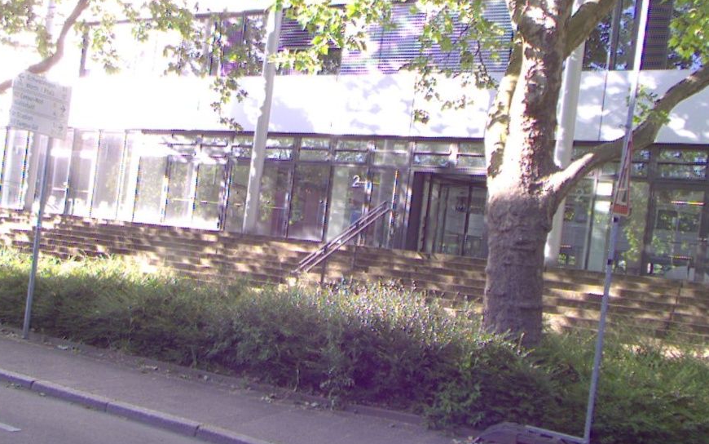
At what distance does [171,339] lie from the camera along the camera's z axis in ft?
33.1

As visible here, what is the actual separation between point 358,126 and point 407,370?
51.2 ft

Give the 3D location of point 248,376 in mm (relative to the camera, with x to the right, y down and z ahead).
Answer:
(-1247, 1758, 9354)

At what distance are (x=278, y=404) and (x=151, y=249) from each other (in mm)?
11816

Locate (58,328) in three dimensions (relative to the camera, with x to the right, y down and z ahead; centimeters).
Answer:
(-418, 144, 1092)

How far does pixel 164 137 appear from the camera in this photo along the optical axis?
2812 cm

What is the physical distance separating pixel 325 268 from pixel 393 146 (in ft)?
38.5

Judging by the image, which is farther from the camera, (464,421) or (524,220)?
(524,220)

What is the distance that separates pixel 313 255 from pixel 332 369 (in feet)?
31.8

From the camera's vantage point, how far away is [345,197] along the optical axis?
973 inches

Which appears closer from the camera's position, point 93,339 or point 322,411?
point 322,411

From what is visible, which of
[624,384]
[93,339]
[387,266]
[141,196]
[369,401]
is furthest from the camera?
[141,196]

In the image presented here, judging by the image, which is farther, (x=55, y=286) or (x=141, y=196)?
(x=141, y=196)

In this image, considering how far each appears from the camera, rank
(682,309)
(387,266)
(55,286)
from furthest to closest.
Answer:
(387,266) → (682,309) → (55,286)

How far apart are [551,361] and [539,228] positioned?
4.47 ft

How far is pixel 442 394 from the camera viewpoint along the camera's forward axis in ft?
27.7

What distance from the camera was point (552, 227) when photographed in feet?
29.4

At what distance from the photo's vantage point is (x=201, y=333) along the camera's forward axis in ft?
33.0

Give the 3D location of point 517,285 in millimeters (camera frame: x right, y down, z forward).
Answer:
(1713, 662, 8827)

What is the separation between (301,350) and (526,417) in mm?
2622

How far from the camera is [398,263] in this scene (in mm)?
17883

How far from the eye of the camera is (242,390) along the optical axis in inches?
364

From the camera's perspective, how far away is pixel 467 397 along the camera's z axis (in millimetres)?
8246
